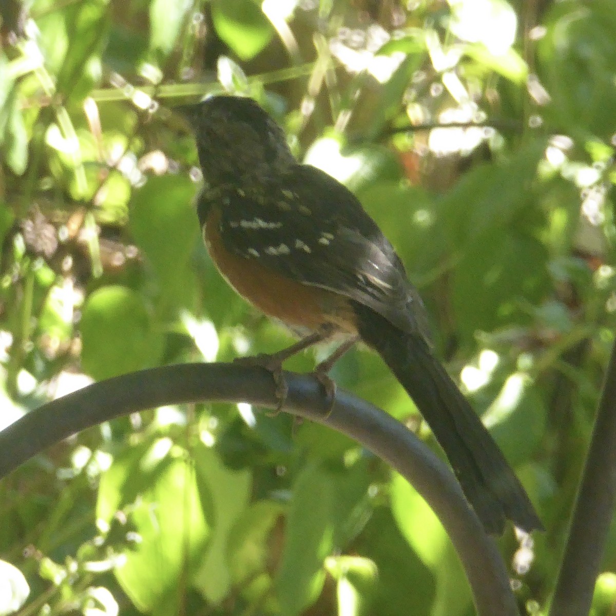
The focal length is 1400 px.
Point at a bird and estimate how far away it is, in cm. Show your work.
Location: (335, 282)
Endpoints: (190, 107), (535, 528)
Size in pixels = √((535 - 190)² + (528 - 107)²) = 544 px
Actual size ≈ 18.2 cm
Distance = focal length · actual size / size in pixels = 1400 · 18.2 / 544 = 46.8 cm
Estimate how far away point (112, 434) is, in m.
0.504
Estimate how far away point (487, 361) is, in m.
0.464
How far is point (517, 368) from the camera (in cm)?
46.7
